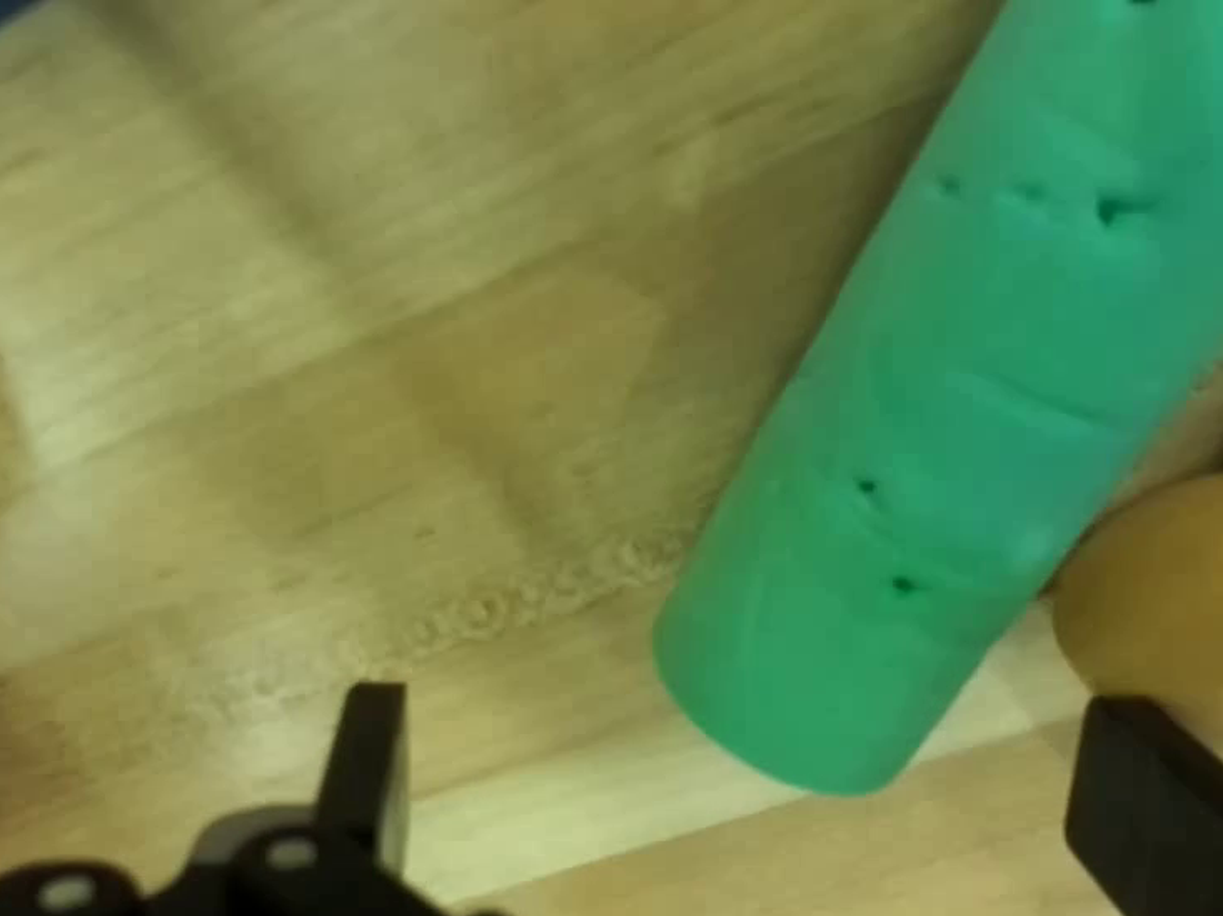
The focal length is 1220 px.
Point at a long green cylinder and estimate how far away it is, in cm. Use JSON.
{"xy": [1167, 130], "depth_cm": 10.6}
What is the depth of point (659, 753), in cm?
19.9
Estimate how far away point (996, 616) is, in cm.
14.0
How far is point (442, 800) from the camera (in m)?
0.205
